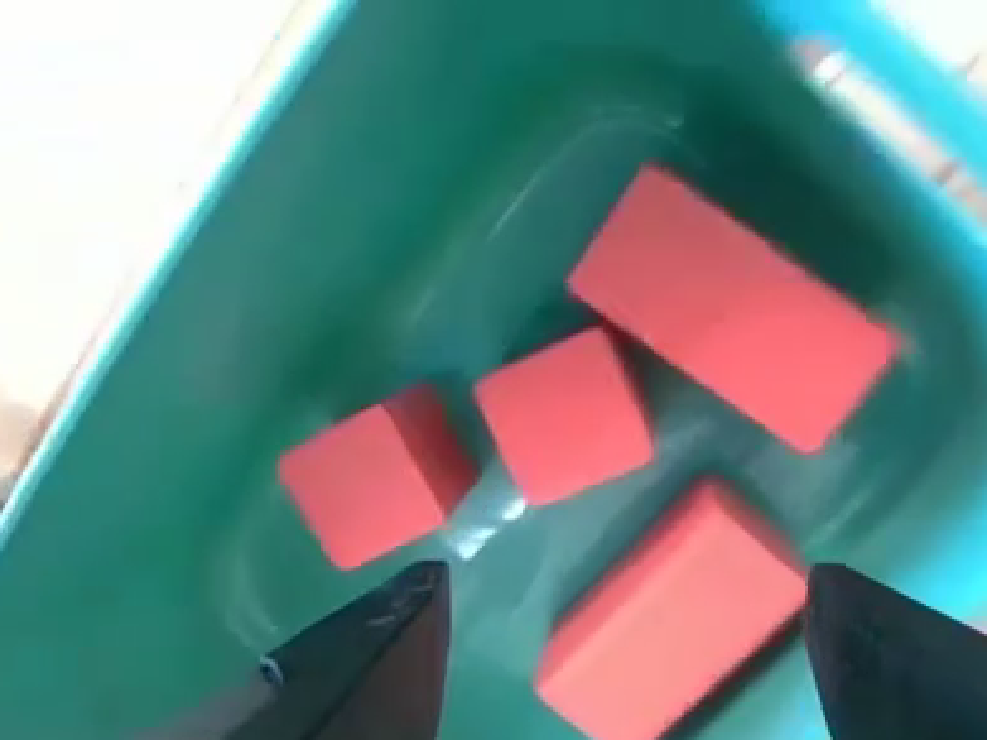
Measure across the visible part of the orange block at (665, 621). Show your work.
True span ≈ 3.5 cm
Endpoints: (612, 568), (723, 679)
Span in pixels = √((723 - 612)² + (679 - 568)²) = 157 px
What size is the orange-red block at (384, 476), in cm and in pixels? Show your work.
True span ≈ 3.9 cm
Endpoints: (305, 520), (456, 438)
Span in pixels = √((456 - 305)² + (520 - 438)²) = 172 px
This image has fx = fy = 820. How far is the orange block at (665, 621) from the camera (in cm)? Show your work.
Depth = focal length · true span / span in pixels = 820 · 3.5 / 157 = 18.3 cm
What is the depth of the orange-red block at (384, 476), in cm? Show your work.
Depth = focal length · true span / span in pixels = 820 · 3.9 / 172 = 18.6 cm
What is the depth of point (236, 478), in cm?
19.6
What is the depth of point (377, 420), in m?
0.173
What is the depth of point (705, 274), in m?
0.158
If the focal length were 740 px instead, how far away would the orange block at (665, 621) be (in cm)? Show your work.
Depth = focal length · true span / span in pixels = 740 · 3.5 / 157 = 16.5 cm
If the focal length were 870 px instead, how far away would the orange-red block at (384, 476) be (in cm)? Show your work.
Depth = focal length · true span / span in pixels = 870 · 3.9 / 172 = 19.7 cm
